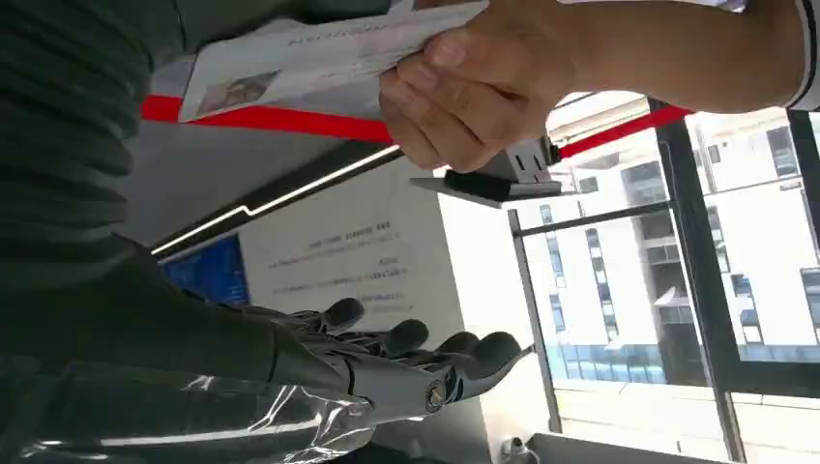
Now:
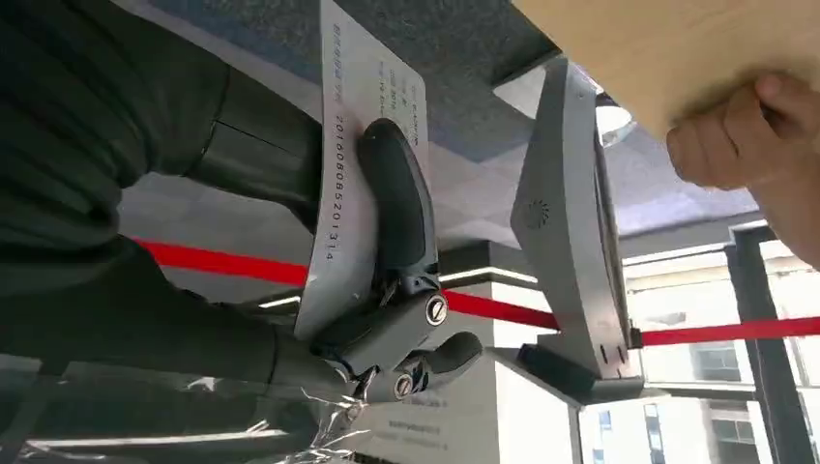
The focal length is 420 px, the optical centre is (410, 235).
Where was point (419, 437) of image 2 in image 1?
[386, 305]
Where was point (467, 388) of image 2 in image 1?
[422, 251]
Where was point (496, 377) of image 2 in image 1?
[446, 235]
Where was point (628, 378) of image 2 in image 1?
[544, 182]
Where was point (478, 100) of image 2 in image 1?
out of view
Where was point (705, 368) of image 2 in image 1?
[630, 191]
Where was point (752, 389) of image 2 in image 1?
[668, 199]
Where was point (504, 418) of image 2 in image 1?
[459, 269]
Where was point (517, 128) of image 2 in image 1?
out of view
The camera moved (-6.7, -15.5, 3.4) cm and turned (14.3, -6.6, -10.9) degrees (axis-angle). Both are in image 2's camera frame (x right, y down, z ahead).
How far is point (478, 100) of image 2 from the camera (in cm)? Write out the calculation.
In image 1: out of view, so can't triangulate
Depth: about 167.6 cm
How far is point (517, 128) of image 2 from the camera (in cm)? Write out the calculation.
In image 1: out of view, so can't triangulate
Depth: about 186.2 cm
